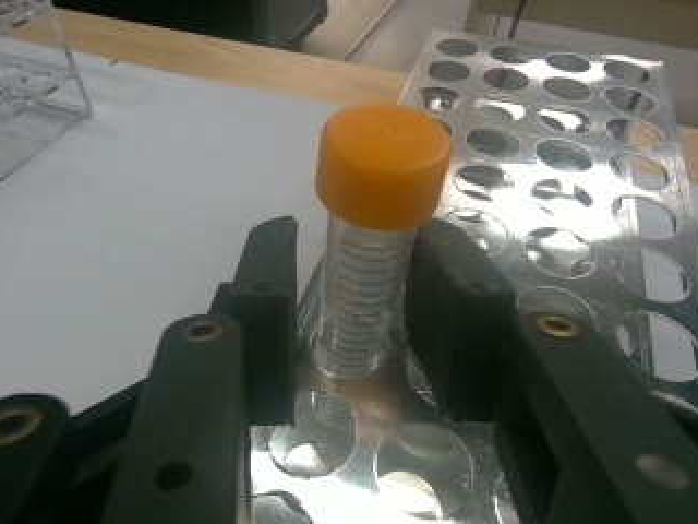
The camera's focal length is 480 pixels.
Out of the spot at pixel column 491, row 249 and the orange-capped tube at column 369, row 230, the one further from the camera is the spot at pixel column 491, row 249.
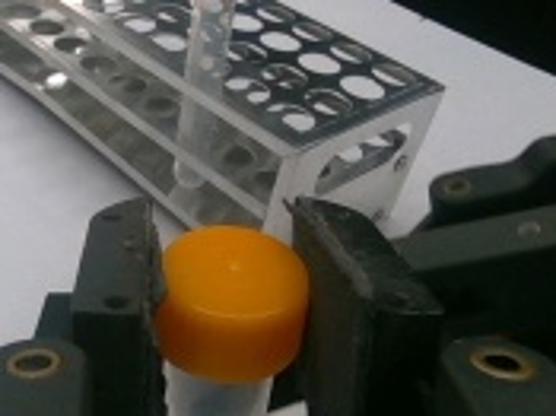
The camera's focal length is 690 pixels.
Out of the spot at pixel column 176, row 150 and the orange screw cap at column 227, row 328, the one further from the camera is the spot at pixel column 176, row 150.
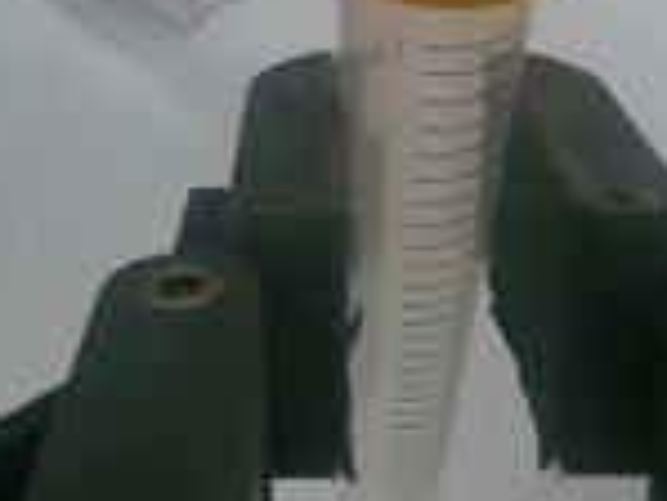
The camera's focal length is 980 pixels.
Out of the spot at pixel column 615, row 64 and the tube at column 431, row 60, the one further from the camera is the spot at pixel column 615, row 64.
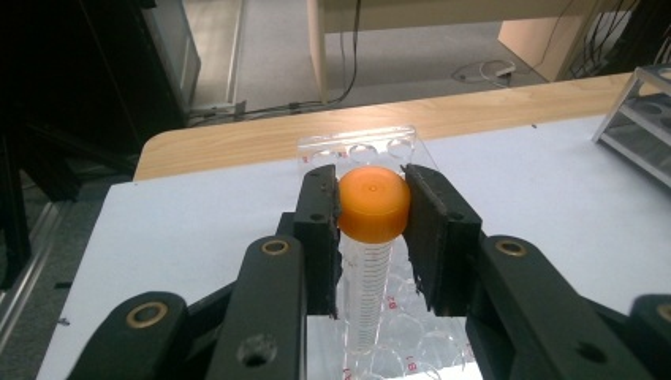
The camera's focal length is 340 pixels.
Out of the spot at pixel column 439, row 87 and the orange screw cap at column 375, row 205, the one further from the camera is the spot at pixel column 439, row 87.
